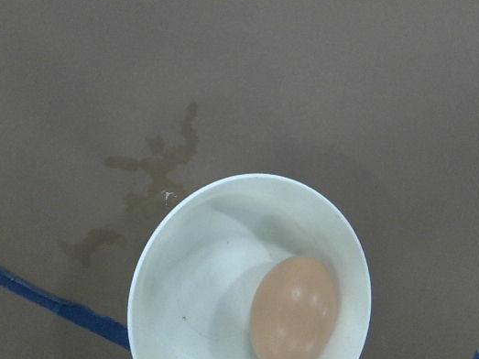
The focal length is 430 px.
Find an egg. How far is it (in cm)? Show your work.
Location: (295, 307)
Endpoints: (252, 300), (332, 327)
Size in the image = √((332 − 252)² + (327 − 300)²) = 84 px
Actual size ≈ 4.2 cm
Depth = focal length × actual size ÷ size in the image = 430 × 4.2 ÷ 84 = 21.5 cm
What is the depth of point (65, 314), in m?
0.212
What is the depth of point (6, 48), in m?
0.210
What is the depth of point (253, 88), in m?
0.249
